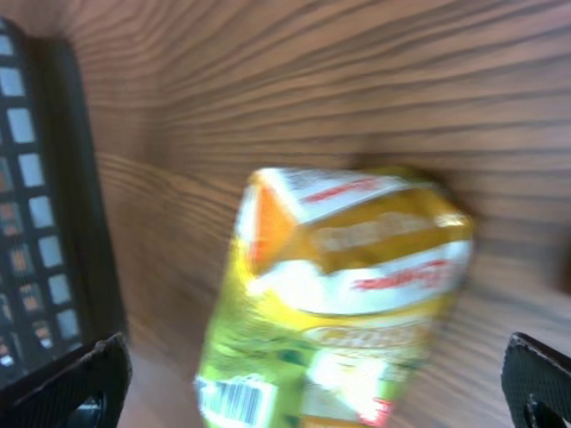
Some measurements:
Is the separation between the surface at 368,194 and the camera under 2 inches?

No.

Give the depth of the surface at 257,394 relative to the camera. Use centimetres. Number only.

14.0

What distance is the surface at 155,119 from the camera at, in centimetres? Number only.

26.7

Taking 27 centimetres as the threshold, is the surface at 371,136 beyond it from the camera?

No.

